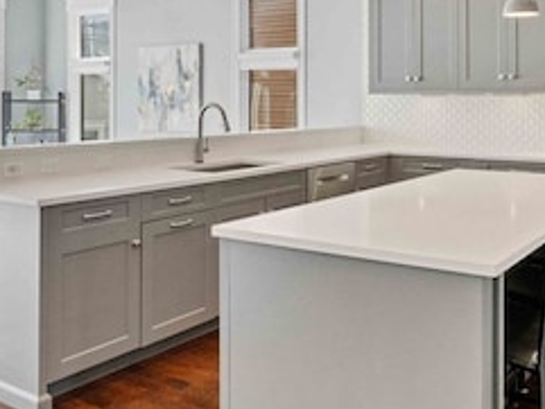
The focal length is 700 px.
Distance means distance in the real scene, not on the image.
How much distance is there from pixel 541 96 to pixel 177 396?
339cm

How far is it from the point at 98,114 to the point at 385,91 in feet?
12.9

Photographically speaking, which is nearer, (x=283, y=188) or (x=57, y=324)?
(x=57, y=324)

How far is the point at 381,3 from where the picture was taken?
5.53 metres

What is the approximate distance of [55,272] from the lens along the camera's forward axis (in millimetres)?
3098

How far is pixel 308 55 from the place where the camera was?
628 centimetres

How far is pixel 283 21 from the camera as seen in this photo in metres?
6.51

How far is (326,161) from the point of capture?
4622 mm

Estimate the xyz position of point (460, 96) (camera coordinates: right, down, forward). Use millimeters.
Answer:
(1483, -862, 5394)

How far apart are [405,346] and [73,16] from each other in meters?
7.24

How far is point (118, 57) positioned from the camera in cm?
780

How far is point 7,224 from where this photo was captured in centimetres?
315

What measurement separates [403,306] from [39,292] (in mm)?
1707

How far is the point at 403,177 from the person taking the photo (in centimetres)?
544

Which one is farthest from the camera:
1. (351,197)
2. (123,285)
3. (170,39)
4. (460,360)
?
(170,39)

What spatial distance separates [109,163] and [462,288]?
2.59 m

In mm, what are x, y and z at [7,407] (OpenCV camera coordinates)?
(-1117, 840, 3239)

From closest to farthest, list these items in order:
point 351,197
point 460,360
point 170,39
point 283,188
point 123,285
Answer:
point 460,360
point 351,197
point 123,285
point 283,188
point 170,39

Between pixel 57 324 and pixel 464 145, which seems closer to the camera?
pixel 57 324

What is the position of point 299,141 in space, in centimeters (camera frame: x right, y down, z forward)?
(22, -50, 538)

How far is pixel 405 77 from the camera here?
549 cm

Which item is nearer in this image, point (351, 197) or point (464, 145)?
point (351, 197)

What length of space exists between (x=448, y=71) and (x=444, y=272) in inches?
145
